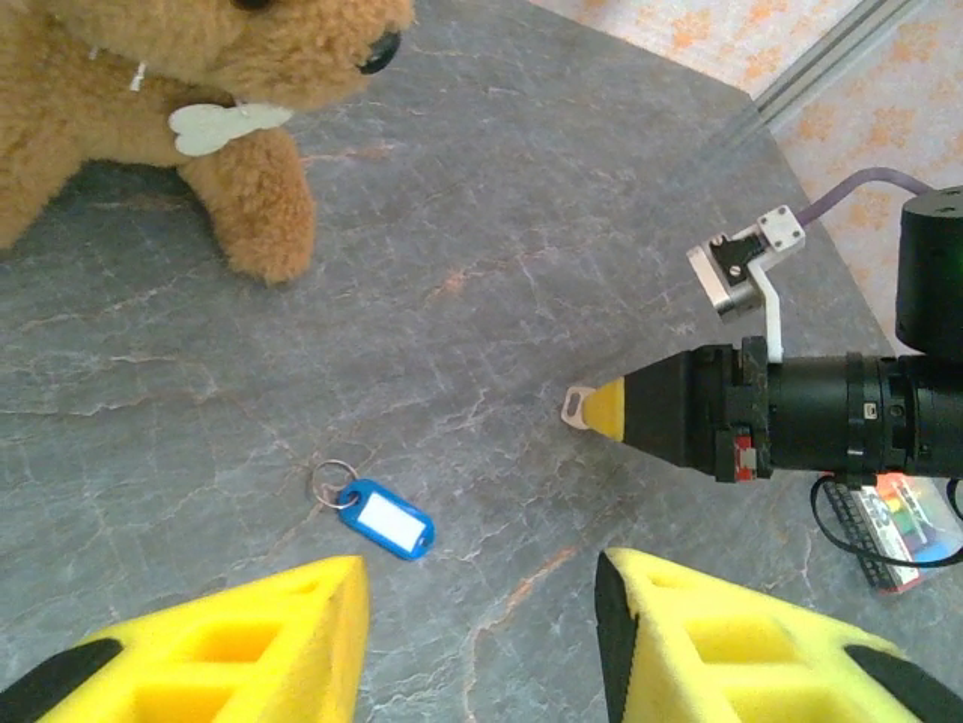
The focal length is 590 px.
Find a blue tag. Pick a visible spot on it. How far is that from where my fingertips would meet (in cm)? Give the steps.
Where the fingertips would meet: at (481, 582), depth: about 9.4 cm
Blue tag: at (376, 512), depth: about 26.5 cm
Forward = object depth - fingertip depth = 26.5 - 9.4 = 17.1 cm
Right of the fingertips: about -4.5 cm
Down from the fingertips: about 3.2 cm
Distance = sqrt(forward^2 + right^2 + down^2) = sqrt(17.1^2 + (-4.5)^2 + 3.2^2) = 18.0 cm
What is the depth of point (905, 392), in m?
0.26
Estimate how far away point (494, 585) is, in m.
0.28
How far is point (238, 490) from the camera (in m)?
0.24
